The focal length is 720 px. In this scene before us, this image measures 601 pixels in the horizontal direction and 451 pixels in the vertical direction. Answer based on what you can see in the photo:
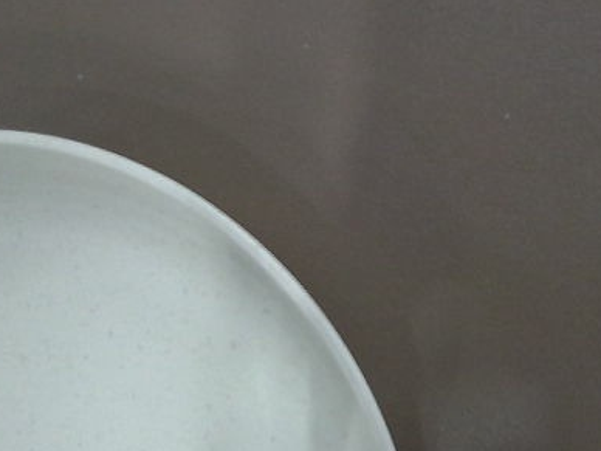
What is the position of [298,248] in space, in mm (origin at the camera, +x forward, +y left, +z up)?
(180, 0, -6)

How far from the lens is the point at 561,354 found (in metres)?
0.164

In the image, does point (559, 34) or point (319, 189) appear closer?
point (559, 34)

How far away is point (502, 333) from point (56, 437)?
0.120 metres

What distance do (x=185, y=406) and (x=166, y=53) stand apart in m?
0.089

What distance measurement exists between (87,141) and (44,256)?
3.1 centimetres

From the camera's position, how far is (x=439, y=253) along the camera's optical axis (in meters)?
0.169

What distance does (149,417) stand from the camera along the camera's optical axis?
0.191m

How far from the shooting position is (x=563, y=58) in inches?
6.12

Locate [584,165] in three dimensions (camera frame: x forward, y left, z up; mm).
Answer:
(157, -65, 14)

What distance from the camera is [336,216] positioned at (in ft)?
0.576

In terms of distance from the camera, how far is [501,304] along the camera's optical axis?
0.167 metres

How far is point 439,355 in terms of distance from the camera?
17.3cm

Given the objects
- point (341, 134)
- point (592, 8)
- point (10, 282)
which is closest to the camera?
point (592, 8)

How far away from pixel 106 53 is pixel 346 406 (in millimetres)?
107

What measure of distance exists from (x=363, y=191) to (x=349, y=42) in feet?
0.117

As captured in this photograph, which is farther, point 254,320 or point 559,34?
point 254,320

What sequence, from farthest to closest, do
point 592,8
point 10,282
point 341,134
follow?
point 10,282 > point 341,134 > point 592,8

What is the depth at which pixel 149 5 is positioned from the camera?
0.599 feet

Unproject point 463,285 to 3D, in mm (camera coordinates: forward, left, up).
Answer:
(169, -39, -15)

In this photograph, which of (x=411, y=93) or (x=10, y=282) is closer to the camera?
(x=411, y=93)

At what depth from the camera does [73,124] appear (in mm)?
193

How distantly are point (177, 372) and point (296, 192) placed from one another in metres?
0.054
